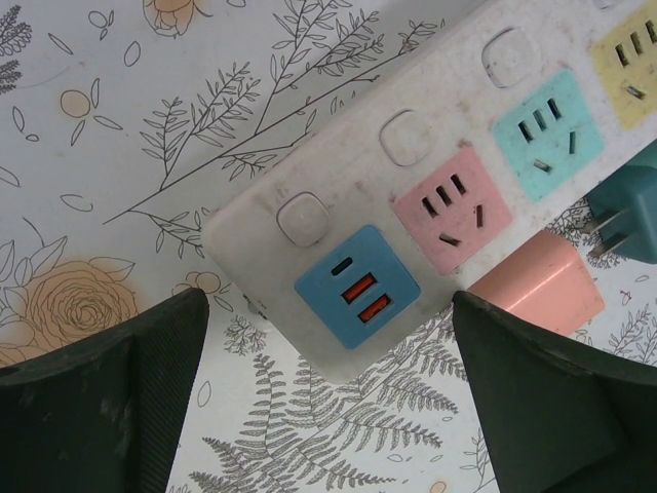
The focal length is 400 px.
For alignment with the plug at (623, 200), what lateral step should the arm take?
Right: 12.1cm
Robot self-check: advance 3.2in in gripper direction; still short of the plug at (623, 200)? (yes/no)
No
